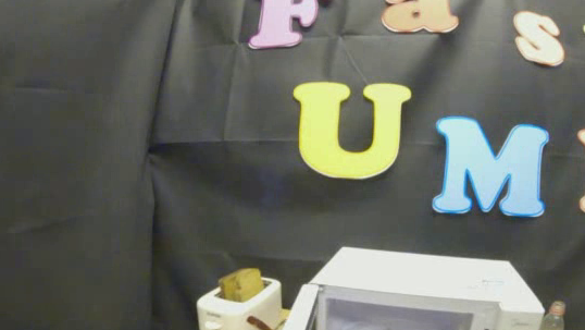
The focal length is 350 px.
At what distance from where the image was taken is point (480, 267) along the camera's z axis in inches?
26.35

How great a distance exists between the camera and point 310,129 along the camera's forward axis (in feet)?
3.512

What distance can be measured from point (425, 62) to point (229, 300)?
3.187 feet

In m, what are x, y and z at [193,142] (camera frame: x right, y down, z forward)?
(-0.331, -0.096, 1.130)

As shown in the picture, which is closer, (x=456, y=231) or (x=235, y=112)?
(x=456, y=231)

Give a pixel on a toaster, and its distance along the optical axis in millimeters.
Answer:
(237, 328), 649 millimeters

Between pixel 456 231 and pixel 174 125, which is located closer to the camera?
pixel 456 231

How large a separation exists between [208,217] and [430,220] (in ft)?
2.312

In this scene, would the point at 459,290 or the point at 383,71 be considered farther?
the point at 383,71

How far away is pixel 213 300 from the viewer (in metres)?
0.715

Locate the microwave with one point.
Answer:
(432, 312)

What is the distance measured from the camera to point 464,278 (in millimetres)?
608

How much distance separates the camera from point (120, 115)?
1.024 metres

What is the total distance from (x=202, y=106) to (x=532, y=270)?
124.6 cm

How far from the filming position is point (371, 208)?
1.016m

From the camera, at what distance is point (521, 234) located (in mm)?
888

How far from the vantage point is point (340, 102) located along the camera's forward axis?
106.3 cm

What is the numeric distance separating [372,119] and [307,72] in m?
0.276

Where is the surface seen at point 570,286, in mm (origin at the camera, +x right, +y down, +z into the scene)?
(907, 402, 795)
